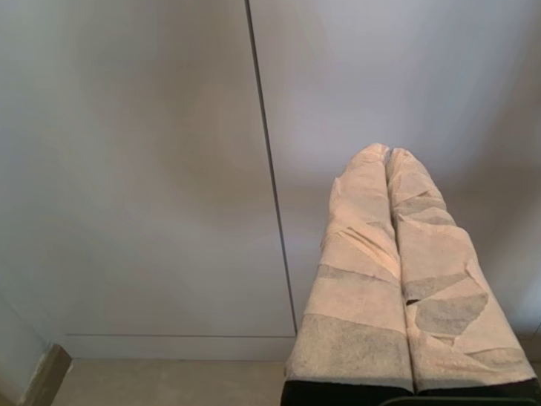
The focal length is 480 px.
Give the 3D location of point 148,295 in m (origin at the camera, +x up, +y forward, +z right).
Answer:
(-0.150, 0.834, -0.198)

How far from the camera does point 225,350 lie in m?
0.973

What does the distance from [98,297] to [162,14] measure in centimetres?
53.6

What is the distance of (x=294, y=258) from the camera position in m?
0.738

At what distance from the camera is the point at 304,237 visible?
2.295ft

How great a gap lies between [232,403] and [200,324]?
174 mm

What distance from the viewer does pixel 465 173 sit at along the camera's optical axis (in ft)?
1.898

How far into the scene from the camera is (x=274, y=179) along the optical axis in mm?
617

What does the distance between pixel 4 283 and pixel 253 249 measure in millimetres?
405

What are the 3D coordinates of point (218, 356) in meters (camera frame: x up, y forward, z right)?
(-0.304, 0.989, -0.100)

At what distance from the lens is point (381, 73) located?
19.28 inches

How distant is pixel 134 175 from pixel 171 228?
0.106 metres

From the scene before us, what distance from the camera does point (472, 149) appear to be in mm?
552

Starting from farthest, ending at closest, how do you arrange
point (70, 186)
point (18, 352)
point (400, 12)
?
point (18, 352), point (70, 186), point (400, 12)

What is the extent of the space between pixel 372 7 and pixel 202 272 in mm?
488

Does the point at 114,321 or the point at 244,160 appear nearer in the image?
the point at 244,160

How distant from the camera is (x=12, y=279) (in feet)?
2.686

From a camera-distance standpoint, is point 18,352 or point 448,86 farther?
point 18,352

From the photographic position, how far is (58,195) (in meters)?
0.666

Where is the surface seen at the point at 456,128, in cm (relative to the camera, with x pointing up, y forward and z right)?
(8.7, 53.1, 21.3)

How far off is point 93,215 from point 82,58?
9.75 inches

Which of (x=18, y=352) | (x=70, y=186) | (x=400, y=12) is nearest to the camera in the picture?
(x=400, y=12)

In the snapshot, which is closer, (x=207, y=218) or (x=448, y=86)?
(x=448, y=86)
